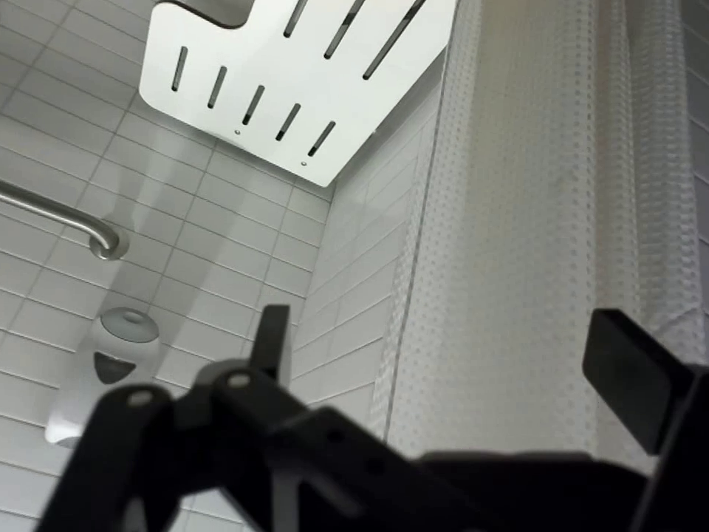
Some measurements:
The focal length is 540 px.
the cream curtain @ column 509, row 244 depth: 38 cm
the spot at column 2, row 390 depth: 99 cm
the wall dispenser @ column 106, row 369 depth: 97 cm
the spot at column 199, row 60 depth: 116 cm
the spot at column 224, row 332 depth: 122 cm
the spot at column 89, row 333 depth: 99 cm
